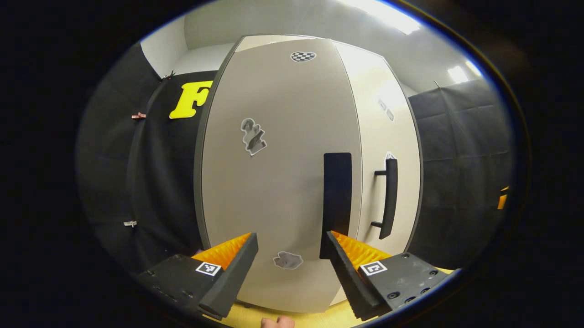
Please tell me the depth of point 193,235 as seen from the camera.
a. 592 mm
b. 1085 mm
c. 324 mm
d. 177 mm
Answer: a
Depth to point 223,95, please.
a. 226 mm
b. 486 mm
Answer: a
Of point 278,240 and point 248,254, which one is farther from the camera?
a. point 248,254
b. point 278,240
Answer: b
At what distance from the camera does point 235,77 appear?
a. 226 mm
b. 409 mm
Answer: a
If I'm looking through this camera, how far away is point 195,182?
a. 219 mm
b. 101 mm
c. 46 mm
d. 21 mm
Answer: a
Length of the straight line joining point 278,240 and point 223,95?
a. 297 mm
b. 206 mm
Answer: a
